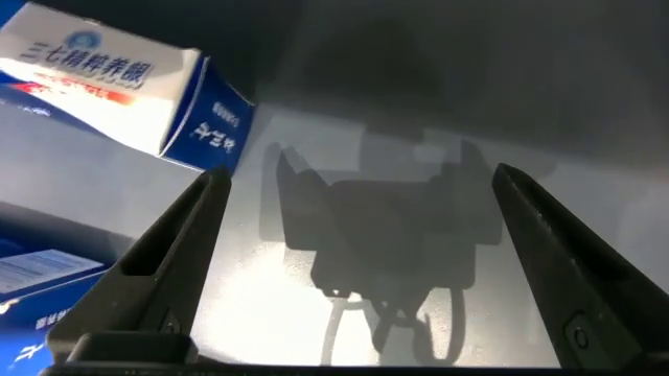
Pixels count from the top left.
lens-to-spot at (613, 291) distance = 70 mm
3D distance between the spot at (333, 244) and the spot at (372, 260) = 21 mm
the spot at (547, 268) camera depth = 90 mm
